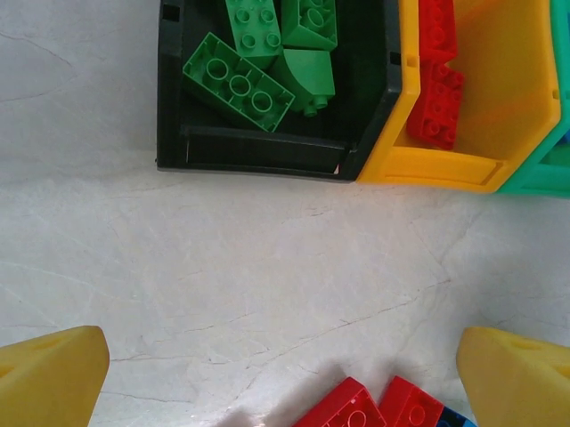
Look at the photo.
1. wrist view, fingers at the green lego at (223, 79), up or down?
up
2. Quick one: is the green brick at (254, 24) leftward of the tool tip? True or false?
true
3. Operator check: the green lego at (223, 79) left or right of TCP?
left
4. i need the depth for the green brick at (254, 24)
No need to be exact.
22 cm
5. Along the approach direction, how far is the green lego at (223, 79) past the fingertips? No need to be exact.
15 cm
